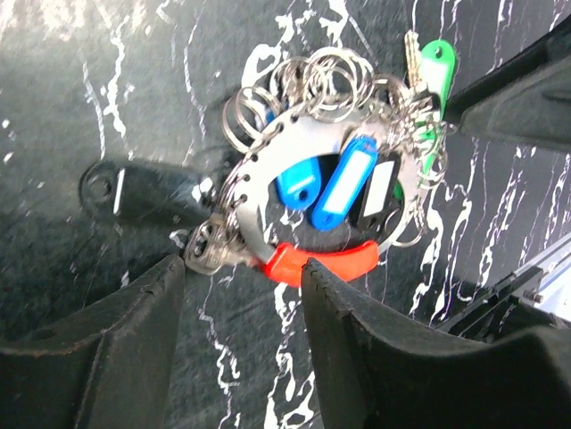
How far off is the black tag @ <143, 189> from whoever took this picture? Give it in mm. About 130 millimetres.
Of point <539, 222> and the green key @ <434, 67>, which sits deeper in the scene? Point <539, 222>.
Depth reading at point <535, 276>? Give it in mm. About 472 millimetres.
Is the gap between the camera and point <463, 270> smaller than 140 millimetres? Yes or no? No.
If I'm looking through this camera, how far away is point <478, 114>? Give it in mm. About 193 millimetres.
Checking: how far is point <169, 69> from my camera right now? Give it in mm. About 125 millimetres.
